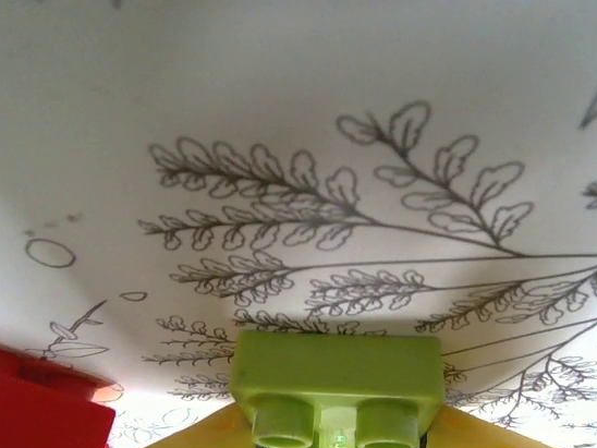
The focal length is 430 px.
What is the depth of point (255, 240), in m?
0.048
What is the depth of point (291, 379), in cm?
6.4
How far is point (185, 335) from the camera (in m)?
0.069
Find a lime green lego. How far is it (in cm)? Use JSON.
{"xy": [336, 403], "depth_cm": 6.7}
